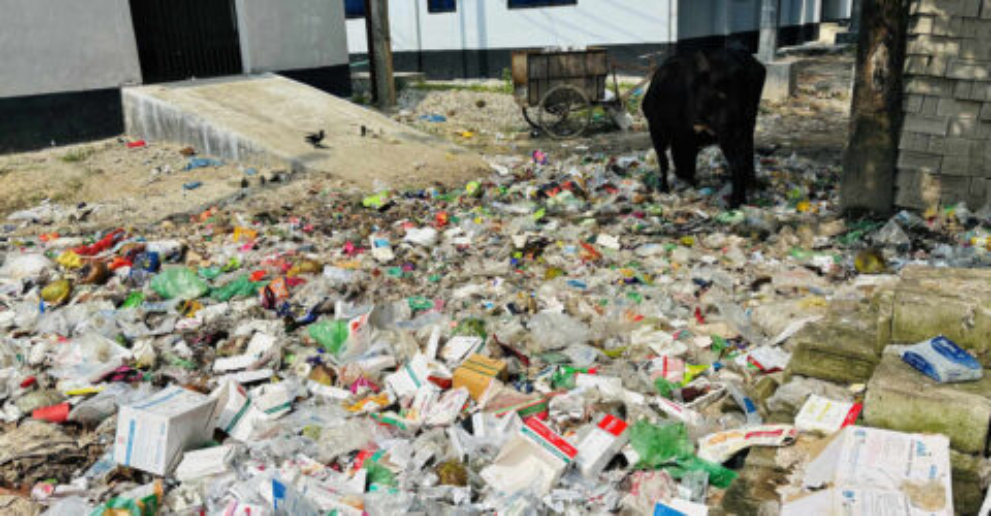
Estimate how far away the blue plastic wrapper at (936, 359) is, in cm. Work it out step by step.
Opposite edges: (900, 353), (982, 376)
Actual size ~ 30.4 cm
Size in pixels = sqrt((982 - 900)**2 + (376 - 353)**2) = 85 px
Focal length ~ 740 px
Depth = focal length * actual size / size in pixels = 740 * 30.4 / 85 = 264.7 cm
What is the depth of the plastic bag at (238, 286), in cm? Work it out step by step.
Opposite edges: (209, 293), (262, 283)
Actual size ~ 34.4 cm
Size in pixels = sqrt((262 - 209)**2 + (293 - 283)**2) = 54 px
Depth = focal length * actual size / size in pixels = 740 * 34.4 / 54 = 471.4 cm
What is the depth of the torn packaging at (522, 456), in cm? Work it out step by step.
Opposite edges: (552, 429), (497, 493)
Actual size ~ 32.0 cm
Size in pixels = sqrt((552 - 497)**2 + (493 - 429)**2) = 84 px
Depth = focal length * actual size / size in pixels = 740 * 32.0 / 84 = 281.9 cm
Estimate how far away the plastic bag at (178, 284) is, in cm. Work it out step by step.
Opposite edges: (149, 284), (208, 284)
Actual size ~ 38.2 cm
Size in pixels = 208 - 149 = 59 px
Depth = focal length * actual size / size in pixels = 740 * 38.2 / 59 = 479.1 cm
